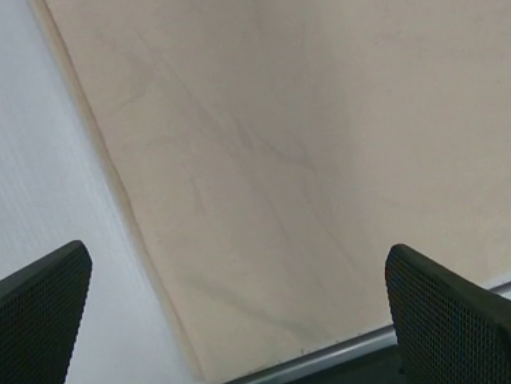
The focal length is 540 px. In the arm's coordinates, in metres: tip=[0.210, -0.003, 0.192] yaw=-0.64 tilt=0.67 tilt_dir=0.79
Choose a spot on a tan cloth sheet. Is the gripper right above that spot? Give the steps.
Tan cloth sheet: pixel (336, 58)
Going straight down, the gripper lands at: (205, 160)
Offset right in the picture ≈ 0.078 m
Offset up in the picture ≈ 0.062 m
Picture right, in the arm's axes = (cos(yaw), sin(yaw)) = (cos(-0.64), sin(-0.64)) = (0.802, -0.597)
Picture up, in the arm's axes = (-sin(yaw), cos(yaw)) = (0.597, 0.802)
Move = offset right * picture right + offset up * picture up = 0.078 * (0.802, -0.597) + 0.062 * (0.597, 0.802) = (0.100, 0.003) m
Target = tip + move = (0.210, -0.003) + (0.100, 0.003) = (0.310, 0.000) m
Length of the move = sqrt(0.100^2 + 0.003^2) = 0.100 m
Lined up (within 0.02 m)? 0.100 >= 0.02, so no
